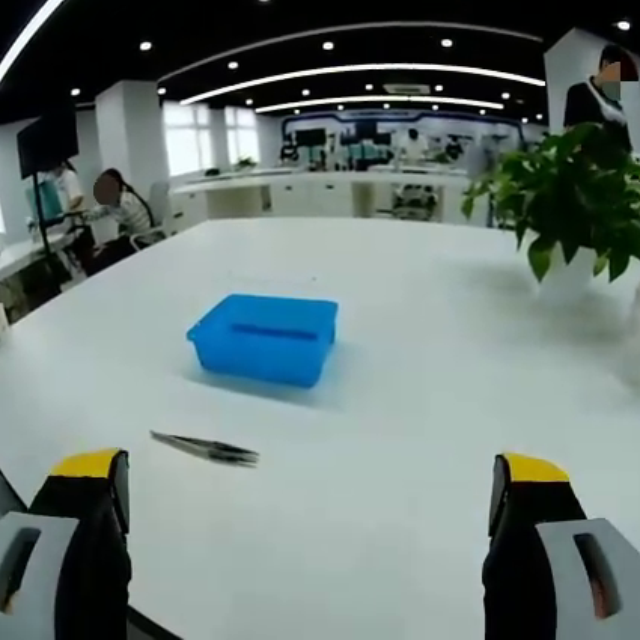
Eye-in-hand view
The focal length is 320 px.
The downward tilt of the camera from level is 30°.
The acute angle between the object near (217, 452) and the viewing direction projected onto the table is 74°.
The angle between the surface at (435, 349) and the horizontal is 0°.
